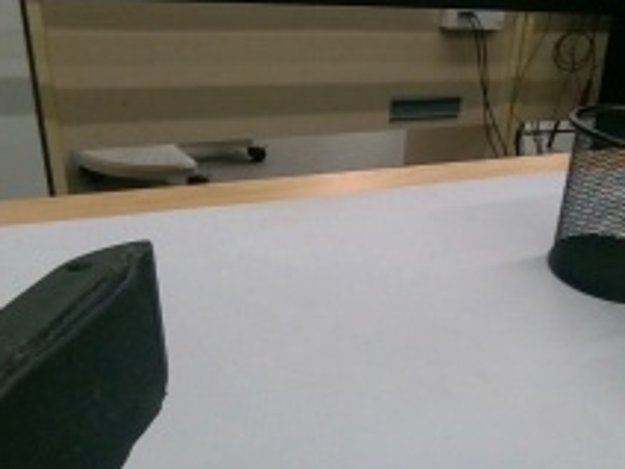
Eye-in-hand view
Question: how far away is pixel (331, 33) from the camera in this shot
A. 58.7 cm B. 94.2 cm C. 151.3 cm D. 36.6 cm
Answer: C

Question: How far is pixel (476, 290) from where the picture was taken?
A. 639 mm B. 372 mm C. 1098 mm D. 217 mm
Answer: B

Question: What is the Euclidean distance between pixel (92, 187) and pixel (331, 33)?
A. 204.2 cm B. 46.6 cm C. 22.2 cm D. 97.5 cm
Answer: D

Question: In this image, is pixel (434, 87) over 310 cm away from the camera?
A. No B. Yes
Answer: A

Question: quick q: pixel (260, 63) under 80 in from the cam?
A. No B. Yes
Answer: B

